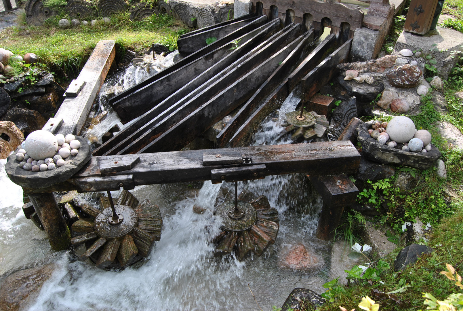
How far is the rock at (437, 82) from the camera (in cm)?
496.5
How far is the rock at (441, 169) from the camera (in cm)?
388.5
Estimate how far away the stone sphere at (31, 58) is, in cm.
679.3
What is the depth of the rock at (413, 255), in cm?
298.8
